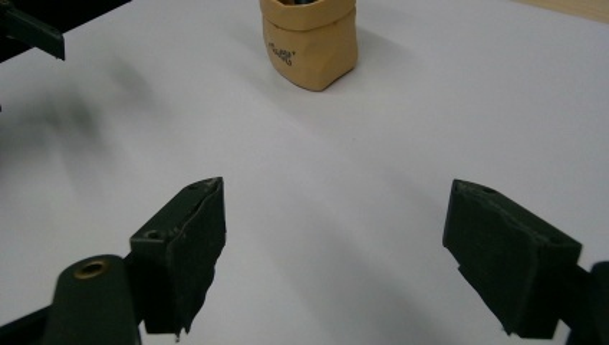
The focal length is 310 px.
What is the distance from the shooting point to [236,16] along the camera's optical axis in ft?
1.230

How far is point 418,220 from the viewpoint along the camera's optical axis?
0.189m

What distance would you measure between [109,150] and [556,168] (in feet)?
1.141

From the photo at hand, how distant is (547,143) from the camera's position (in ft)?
0.657

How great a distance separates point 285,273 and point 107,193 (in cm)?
17.2

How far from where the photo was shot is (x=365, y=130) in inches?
9.32

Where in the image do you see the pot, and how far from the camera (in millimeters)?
(309, 43), 234 millimeters

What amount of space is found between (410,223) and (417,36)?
7.48 inches

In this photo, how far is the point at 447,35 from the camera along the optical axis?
280mm

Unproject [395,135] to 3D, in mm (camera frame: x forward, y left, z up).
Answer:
(228, -68, 28)

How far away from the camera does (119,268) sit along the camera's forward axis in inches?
2.49

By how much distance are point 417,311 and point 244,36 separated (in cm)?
31.6

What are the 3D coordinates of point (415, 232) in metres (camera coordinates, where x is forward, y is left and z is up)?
(0.186, -0.067, -0.035)

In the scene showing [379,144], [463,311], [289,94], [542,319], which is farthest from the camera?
[289,94]

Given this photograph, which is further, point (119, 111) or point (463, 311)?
point (119, 111)

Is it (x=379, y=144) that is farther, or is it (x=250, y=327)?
(x=379, y=144)

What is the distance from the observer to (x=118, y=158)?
10.90 inches

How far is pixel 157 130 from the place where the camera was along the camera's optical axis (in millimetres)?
287
